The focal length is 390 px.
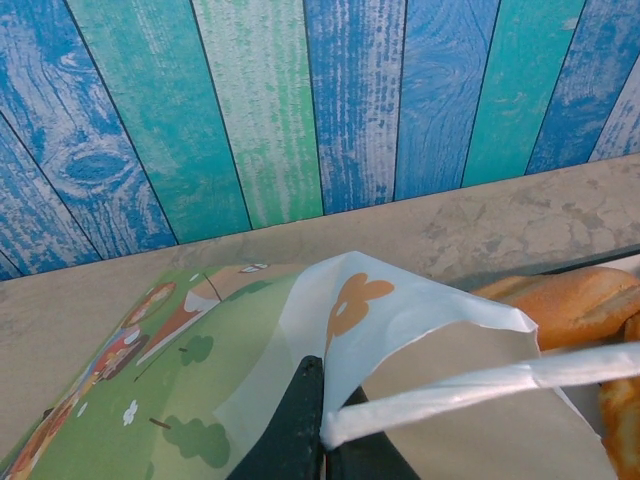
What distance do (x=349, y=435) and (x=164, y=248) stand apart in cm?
47.9

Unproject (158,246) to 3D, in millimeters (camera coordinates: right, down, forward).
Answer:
(-206, 8, 490)

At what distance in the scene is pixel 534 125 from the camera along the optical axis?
482mm

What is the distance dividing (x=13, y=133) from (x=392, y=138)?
1.259ft

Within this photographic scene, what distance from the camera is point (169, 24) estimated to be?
330 millimetres

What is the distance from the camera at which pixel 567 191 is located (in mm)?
487

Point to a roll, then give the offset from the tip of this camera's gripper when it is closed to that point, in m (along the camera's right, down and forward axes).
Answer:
(570, 305), offset (0.203, 0.020, 0.221)

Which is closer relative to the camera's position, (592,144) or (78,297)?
(78,297)

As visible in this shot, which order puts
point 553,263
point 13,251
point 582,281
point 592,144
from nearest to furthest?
point 582,281
point 553,263
point 13,251
point 592,144

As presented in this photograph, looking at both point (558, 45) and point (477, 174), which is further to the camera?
point (477, 174)

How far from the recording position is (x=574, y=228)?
44.5cm

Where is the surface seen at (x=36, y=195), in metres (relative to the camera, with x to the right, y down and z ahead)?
(-0.303, -0.048, 0.410)

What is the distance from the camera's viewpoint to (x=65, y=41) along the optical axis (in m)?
0.322

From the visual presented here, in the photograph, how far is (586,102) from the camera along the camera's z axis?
473mm

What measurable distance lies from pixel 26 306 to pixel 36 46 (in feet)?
0.888

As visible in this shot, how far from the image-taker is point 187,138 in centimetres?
40.3

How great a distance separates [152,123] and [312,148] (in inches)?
6.61

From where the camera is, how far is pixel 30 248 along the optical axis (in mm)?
452
